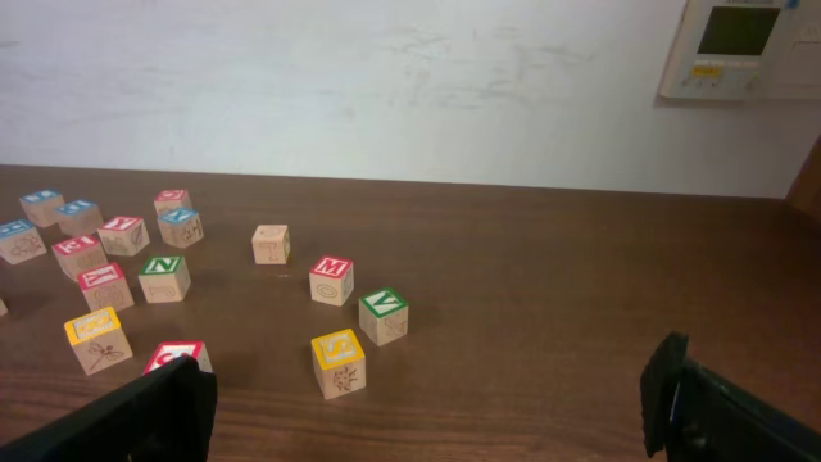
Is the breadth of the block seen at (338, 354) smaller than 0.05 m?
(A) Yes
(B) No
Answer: (A)
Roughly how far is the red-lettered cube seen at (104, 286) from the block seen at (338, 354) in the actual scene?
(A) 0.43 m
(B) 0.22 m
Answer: (B)
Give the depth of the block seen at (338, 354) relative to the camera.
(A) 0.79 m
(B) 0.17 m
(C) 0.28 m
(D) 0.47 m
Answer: (C)
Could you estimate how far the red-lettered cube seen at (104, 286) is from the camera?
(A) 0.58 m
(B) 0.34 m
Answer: (B)
